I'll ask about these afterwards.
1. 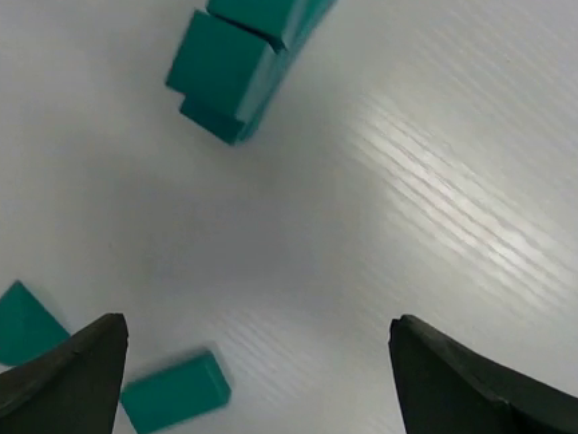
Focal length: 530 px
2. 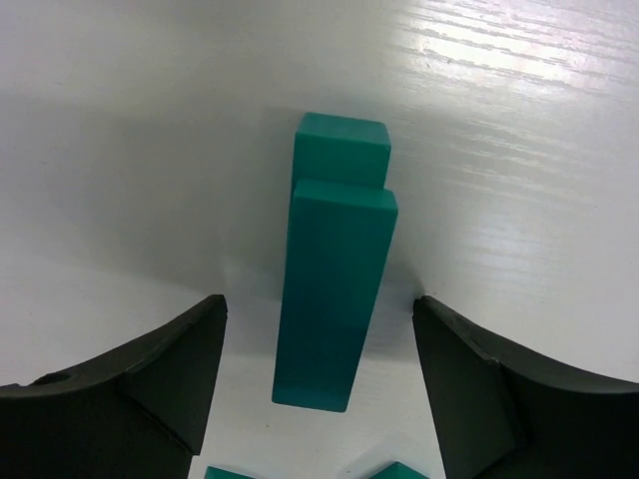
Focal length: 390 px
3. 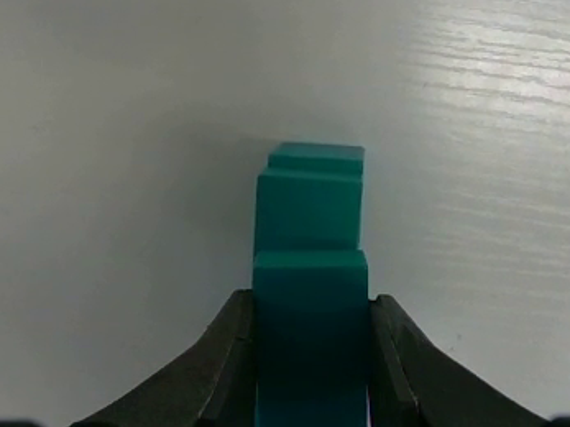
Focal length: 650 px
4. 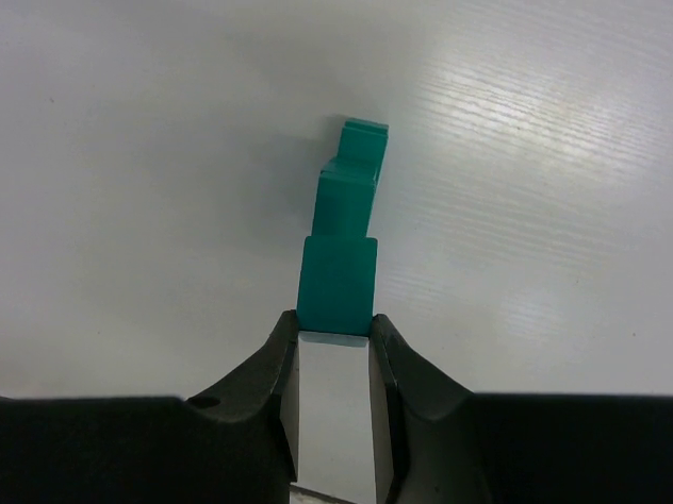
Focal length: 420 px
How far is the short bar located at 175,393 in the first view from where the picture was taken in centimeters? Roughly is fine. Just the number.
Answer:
25
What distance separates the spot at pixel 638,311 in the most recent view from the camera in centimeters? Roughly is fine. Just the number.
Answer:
27
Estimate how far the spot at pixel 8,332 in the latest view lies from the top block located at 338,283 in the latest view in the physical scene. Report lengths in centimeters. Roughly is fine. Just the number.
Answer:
36
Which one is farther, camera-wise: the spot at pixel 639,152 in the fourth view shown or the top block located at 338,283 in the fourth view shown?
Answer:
spot at pixel 639,152 in the fourth view shown
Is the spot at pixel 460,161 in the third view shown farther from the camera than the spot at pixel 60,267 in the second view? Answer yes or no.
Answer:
yes
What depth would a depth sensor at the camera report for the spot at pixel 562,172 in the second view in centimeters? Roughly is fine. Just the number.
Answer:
12
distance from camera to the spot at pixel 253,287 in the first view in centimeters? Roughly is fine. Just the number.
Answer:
25
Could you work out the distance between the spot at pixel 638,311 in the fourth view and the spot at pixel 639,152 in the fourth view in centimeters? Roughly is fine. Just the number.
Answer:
11
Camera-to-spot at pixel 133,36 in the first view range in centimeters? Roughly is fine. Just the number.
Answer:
24
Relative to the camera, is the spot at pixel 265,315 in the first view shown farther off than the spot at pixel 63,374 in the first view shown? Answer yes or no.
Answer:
yes
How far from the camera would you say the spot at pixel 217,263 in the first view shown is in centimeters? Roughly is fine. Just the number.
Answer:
25
